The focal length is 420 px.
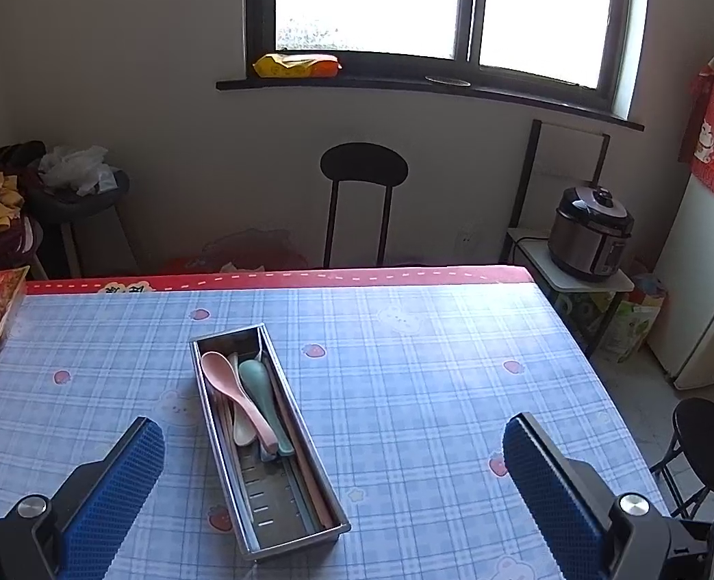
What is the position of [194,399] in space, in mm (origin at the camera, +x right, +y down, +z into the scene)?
(-195, 132, 470)

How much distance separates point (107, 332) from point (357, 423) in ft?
1.276

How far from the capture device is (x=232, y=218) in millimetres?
1363

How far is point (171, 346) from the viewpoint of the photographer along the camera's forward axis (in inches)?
21.03

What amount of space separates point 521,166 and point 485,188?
0.163m

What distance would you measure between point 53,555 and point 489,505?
0.423 meters

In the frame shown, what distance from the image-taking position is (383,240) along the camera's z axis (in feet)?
4.072

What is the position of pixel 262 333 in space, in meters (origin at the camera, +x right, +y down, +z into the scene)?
(-0.117, 0.055, 0.514)

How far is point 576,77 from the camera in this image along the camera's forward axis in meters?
1.387

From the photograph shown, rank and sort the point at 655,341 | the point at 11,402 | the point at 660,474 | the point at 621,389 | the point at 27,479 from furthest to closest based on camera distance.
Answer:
1. the point at 655,341
2. the point at 621,389
3. the point at 660,474
4. the point at 11,402
5. the point at 27,479

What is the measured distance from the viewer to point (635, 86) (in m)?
1.258

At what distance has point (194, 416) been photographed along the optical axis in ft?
1.480

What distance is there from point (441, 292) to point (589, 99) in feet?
4.470

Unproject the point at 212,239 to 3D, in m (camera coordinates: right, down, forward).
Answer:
(-0.497, -0.177, 1.392)

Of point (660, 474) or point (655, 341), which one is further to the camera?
point (655, 341)

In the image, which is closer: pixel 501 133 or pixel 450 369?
pixel 450 369

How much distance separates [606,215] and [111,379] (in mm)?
1349

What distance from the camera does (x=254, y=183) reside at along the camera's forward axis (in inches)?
51.58

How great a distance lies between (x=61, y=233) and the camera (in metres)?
1.018

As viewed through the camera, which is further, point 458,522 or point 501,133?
point 501,133

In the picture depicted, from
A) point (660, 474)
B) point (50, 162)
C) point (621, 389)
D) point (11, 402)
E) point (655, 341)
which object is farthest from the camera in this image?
point (655, 341)

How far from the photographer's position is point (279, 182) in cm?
132.5

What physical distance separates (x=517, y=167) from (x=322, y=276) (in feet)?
3.513
